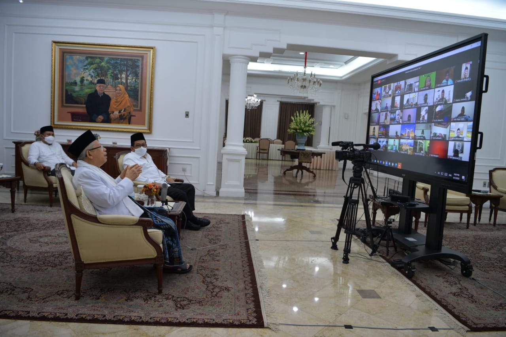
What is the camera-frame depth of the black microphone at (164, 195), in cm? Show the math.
Edge pixels: (164, 183), (163, 204)
True size across the view ≈ 22.4 cm
Size in pixels = √((164 - 163)² + (204 - 183)²) = 21 px
Focal length ≈ 360 px
Distance from the camera = focal length × true size / size in pixels = 360 × 22.4 / 21 = 384.0 cm
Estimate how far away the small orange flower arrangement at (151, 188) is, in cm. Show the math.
Edge pixels: (142, 189), (160, 189)
True size across the view ≈ 17.8 cm
Size in pixels = 160 - 142 = 18 px
Distance from the camera = focal length × true size / size in pixels = 360 × 17.8 / 18 = 356.0 cm
